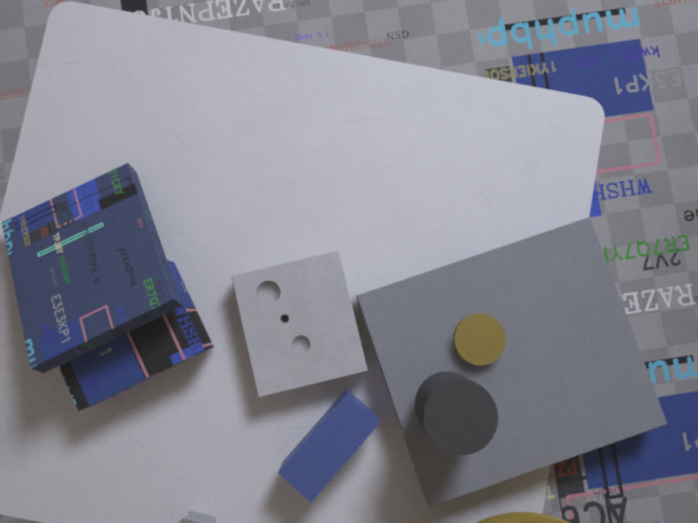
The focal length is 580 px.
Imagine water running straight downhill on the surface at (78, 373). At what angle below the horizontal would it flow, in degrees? 0
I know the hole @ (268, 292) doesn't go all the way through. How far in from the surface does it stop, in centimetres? 0.6
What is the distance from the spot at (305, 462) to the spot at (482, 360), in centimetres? 13.9
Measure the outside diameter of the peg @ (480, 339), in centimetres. 3.6
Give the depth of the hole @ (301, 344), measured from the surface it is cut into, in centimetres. 0.5
